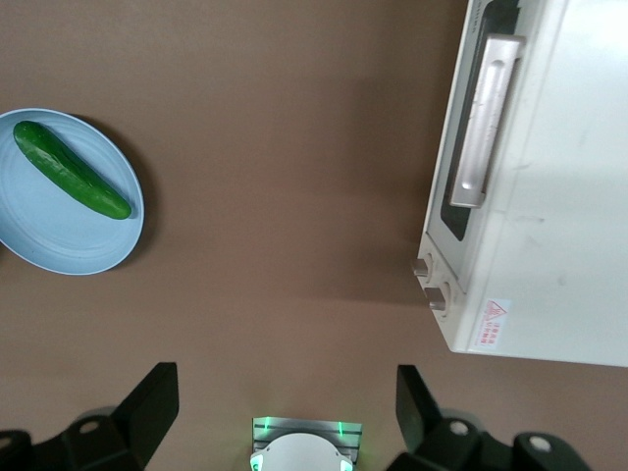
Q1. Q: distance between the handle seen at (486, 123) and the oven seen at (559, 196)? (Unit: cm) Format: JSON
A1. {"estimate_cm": 8.4}

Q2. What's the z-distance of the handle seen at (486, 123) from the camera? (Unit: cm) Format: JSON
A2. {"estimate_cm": 29.6}

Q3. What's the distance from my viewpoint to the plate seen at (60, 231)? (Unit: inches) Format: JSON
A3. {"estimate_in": 20.9}

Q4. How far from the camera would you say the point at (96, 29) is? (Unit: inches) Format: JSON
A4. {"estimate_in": 17.3}

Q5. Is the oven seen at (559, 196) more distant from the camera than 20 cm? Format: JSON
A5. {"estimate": true}

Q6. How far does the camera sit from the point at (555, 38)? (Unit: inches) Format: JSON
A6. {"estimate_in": 10.2}

